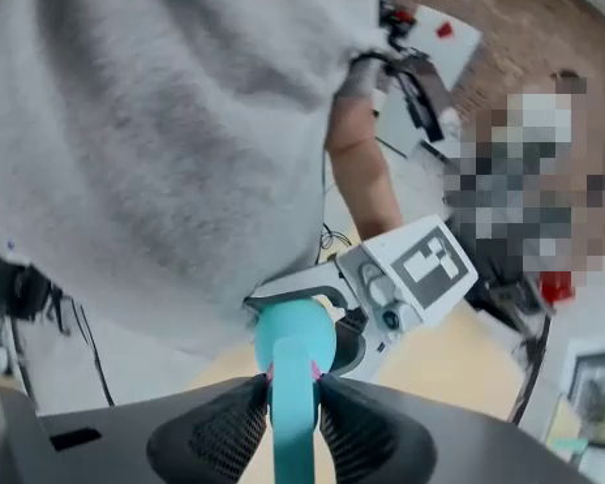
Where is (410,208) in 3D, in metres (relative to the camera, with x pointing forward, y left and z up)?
(1.774, -1.005, 0.345)

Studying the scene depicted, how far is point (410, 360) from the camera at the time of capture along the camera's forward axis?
495 mm

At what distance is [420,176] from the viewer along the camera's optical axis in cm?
201.1

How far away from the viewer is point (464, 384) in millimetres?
450

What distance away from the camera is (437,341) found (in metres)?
0.525

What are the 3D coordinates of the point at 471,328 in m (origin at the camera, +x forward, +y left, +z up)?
(0.547, -0.618, -0.279)

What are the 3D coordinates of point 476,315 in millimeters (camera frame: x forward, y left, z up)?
(572, -657, -239)

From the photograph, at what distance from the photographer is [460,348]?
511 mm

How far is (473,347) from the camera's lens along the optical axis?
512 millimetres

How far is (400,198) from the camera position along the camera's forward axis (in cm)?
182.1

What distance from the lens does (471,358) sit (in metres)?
0.494

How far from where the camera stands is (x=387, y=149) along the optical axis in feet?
7.201
